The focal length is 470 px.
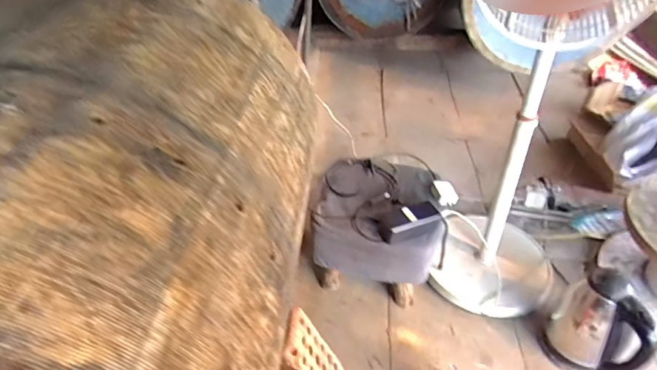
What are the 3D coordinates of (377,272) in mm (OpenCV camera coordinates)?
(109, 194, 1036)

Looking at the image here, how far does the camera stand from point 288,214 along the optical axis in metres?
0.695

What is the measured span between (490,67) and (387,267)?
4.502ft

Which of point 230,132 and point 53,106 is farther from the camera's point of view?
point 230,132

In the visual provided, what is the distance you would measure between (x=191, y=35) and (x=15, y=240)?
42.8 centimetres

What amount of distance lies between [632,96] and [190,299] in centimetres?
189.2

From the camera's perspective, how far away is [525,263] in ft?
3.864

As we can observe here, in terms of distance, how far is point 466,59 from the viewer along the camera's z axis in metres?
2.008

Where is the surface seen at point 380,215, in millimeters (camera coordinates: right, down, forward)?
(115, 68, 1033)

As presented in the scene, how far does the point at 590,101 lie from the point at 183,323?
1757 millimetres

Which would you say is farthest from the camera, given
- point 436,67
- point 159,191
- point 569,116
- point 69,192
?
point 436,67

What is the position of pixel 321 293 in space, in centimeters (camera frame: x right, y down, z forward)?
(-1.7, 26.9, 116.1)

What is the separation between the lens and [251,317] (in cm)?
51.2

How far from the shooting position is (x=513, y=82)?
67.23 inches

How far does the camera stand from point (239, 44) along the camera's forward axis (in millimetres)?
767

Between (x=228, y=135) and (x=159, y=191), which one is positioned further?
(x=228, y=135)

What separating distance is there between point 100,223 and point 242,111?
0.301 metres

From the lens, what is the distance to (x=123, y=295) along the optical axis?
38.8 cm

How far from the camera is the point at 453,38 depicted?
1.989m

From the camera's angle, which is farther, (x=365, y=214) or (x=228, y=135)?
(x=365, y=214)

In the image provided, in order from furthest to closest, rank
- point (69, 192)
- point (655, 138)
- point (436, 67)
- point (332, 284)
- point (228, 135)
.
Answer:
point (436, 67), point (655, 138), point (332, 284), point (228, 135), point (69, 192)

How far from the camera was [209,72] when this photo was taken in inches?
26.19

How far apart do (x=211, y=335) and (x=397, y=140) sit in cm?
126.5
